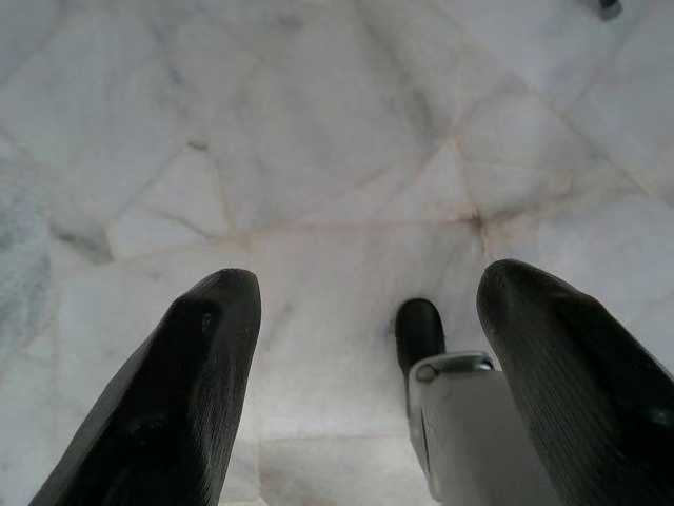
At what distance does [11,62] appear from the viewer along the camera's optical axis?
2.649ft

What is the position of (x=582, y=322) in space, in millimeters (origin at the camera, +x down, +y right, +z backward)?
(11, 40, -69)

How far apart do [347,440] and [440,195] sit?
0.404 meters

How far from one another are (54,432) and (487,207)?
77.1 centimetres

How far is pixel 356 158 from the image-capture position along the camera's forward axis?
678mm

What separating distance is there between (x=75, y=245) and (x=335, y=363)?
18.30 inches

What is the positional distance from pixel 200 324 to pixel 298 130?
2.150 feet

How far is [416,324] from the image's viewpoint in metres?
0.620

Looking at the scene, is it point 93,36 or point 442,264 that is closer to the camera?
point 442,264

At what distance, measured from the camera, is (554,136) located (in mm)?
671

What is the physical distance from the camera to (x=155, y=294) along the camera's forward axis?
675mm

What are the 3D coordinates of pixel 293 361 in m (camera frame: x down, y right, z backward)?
(0.166, -0.072, -0.656)

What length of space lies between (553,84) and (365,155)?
1.068 feet

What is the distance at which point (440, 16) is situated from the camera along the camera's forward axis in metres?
0.699

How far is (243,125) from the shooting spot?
0.693 metres

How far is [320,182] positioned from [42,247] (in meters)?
0.470

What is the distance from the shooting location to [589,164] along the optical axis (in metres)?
0.665

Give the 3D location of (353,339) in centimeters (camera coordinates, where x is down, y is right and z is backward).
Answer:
(13.3, 2.1, -65.3)

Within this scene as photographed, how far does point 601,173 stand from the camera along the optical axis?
66.3 centimetres

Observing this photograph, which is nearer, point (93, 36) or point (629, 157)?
point (629, 157)
